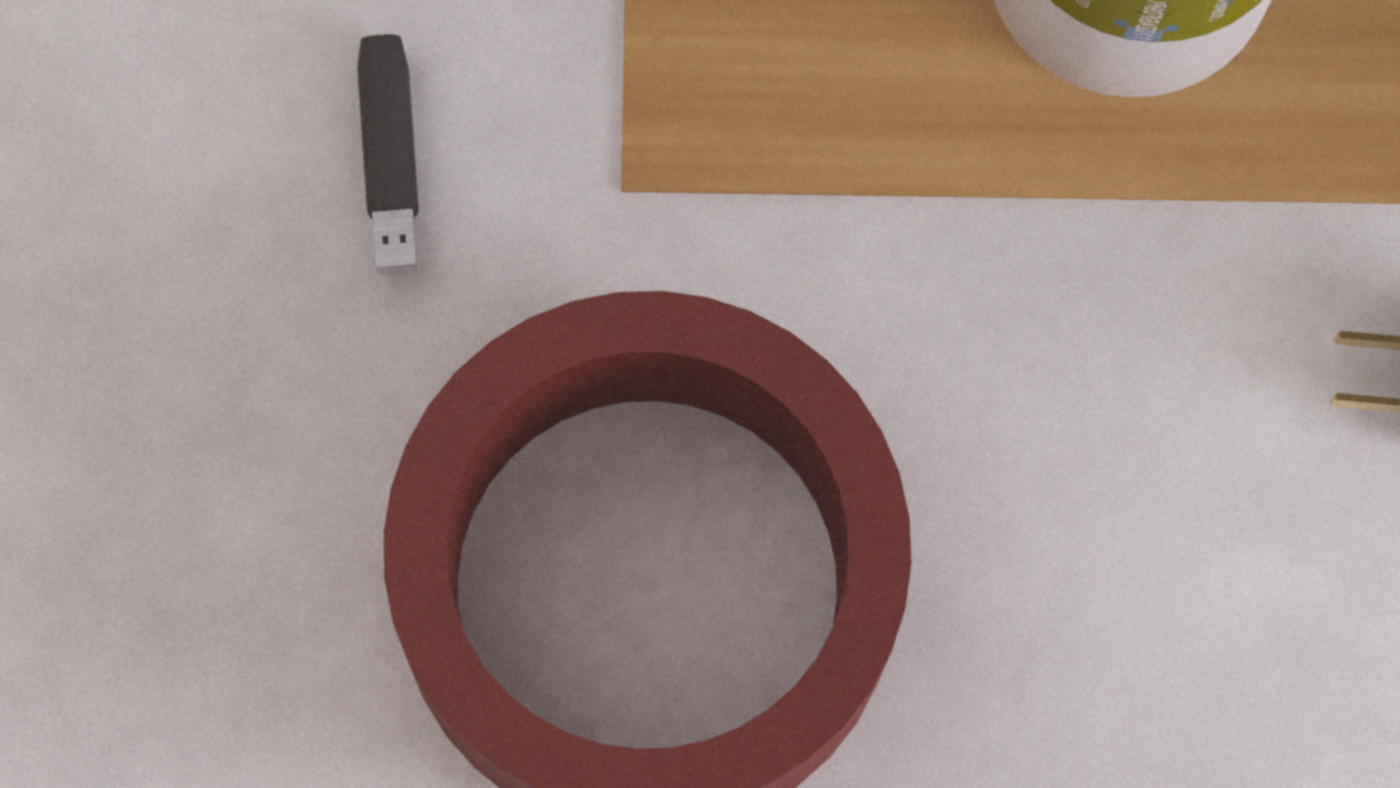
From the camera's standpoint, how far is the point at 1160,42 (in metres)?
0.80

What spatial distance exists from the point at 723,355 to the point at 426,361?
0.08m

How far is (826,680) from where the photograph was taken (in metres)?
0.77

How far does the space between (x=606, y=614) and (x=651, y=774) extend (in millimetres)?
61

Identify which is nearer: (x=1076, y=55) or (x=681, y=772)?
(x=681, y=772)

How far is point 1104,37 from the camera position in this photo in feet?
2.63

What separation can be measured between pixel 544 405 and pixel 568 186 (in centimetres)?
5.7

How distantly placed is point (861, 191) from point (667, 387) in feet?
0.20

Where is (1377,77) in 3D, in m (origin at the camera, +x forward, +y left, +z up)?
(0.840, -0.139, 0.065)

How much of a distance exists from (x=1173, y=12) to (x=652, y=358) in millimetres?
120

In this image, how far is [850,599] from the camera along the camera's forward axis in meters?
0.77

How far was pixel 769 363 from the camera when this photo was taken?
77.8 cm

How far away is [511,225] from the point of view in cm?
83.2

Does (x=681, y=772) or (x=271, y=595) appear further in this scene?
(x=271, y=595)

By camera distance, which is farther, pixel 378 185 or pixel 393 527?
pixel 378 185

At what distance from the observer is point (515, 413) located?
2.581 ft

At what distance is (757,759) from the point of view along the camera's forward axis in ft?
2.50

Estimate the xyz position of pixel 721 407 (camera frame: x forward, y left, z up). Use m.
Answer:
(0.817, -0.004, -0.003)

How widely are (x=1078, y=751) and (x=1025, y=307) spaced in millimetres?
91

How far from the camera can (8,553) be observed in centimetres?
81.8

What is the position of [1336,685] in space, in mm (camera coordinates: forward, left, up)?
(816, -127, -58)
